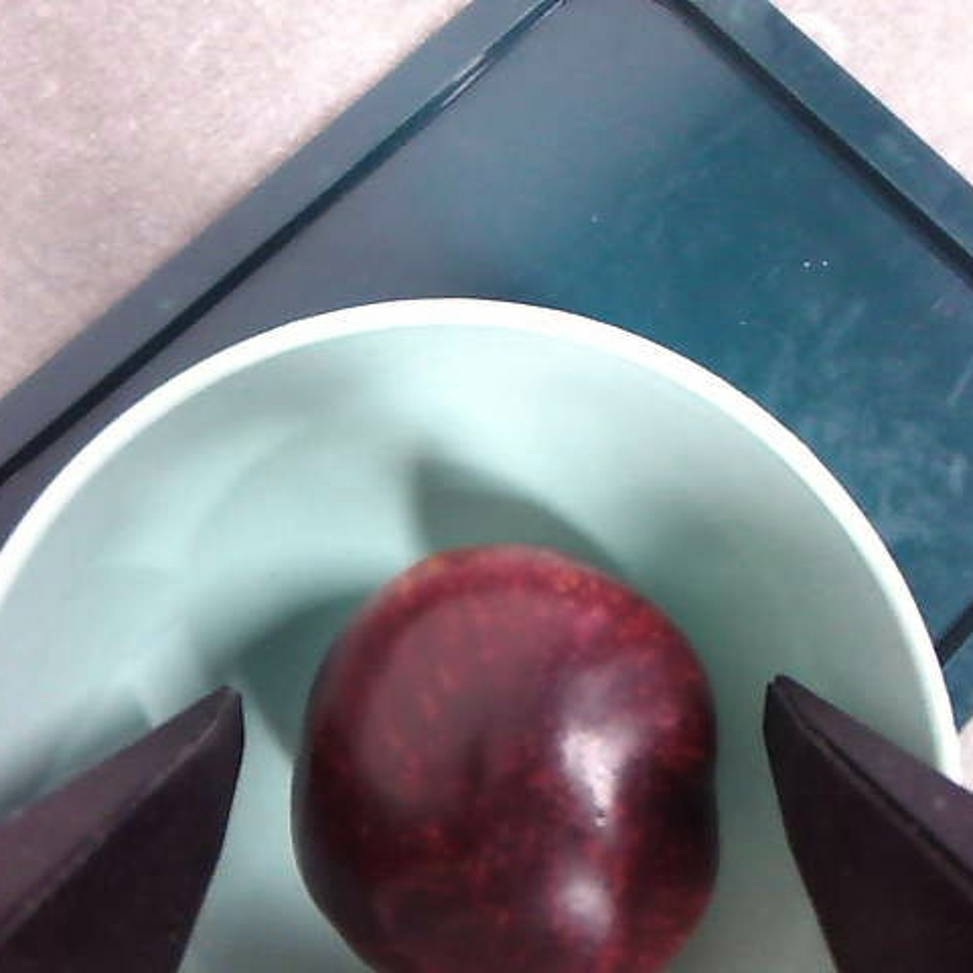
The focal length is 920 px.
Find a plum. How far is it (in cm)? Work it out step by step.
Position in the image: (511, 761)
Edge pixels: (301, 759), (714, 759)
Size in pixels = 714 - 301 = 413 px
Actual size ≈ 5.2 cm
Distance = focal length × actual size / size in pixels = 920 × 5.2 / 413 = 11.6 cm
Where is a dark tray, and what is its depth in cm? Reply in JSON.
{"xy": [817, 266], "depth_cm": 18.3}
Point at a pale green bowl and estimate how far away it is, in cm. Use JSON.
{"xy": [151, 550], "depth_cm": 13.2}
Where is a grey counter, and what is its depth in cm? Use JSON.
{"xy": [29, 165], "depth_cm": 18.3}
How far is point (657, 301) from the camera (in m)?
0.181
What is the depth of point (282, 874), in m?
0.157
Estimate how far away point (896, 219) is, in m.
0.186
